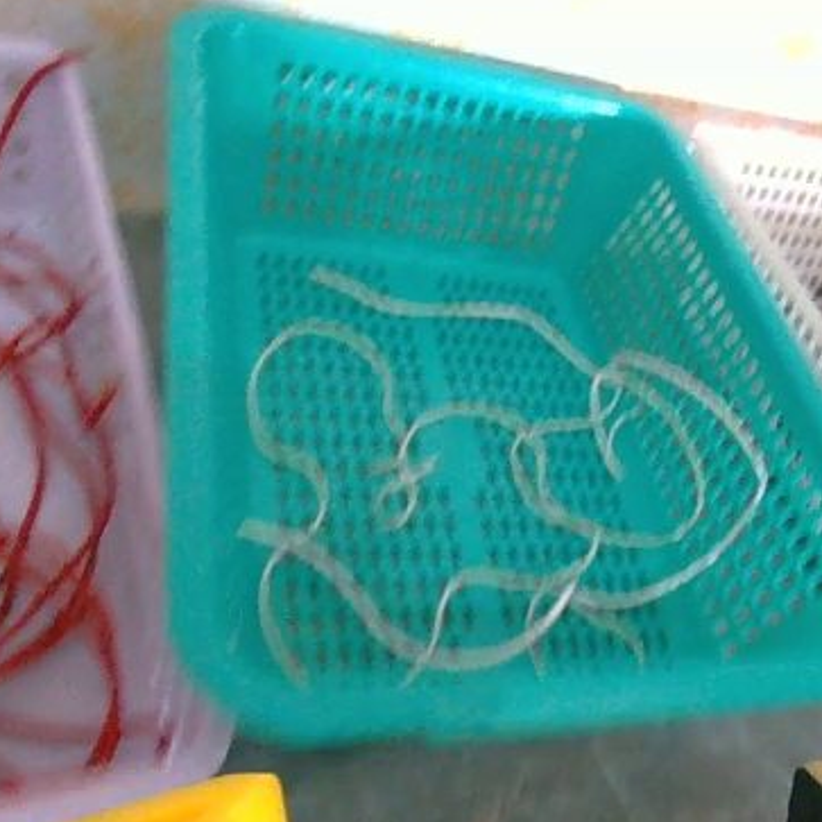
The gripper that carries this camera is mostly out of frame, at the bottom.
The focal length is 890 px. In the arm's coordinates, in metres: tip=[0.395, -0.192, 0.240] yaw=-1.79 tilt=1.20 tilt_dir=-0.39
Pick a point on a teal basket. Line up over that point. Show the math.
Teal basket: at (558, 698)
Where the gripper would land: below the image
Gap right in the image ~ 0.055 m
Gap up in the image ~ 0.081 m
Image right, in the arm's axes = (cos(yaw), sin(yaw)) = (cos(-1.79), sin(-1.79)) = (-0.217, -0.976)
Image up, in the arm's axes = (-sin(yaw), cos(yaw)) = (0.976, -0.217)
Move = gap right * image right + gap up * image up = 0.055 * (-0.217, -0.976) + 0.081 * (0.976, -0.217) = (0.067, -0.071) m
Target = tip + move = (0.395, -0.192) + (0.067, -0.071) = (0.462, -0.263) m
Distance to move = sqrt(0.067**2 + (-0.071)**2) = 0.098 m
Lined up already (within 0.02 m)? 0.098 >= 0.02, so no
